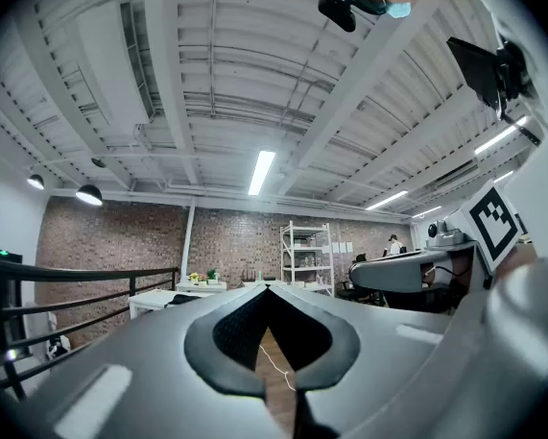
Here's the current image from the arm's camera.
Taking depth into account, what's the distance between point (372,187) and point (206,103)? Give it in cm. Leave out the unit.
346.1
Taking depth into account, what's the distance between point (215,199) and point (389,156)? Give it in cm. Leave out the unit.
377.0
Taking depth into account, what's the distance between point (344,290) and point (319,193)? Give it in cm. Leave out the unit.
257.7
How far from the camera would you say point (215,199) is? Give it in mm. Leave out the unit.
3292
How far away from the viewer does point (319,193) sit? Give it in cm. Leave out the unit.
400.3
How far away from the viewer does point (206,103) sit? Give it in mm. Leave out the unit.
1393
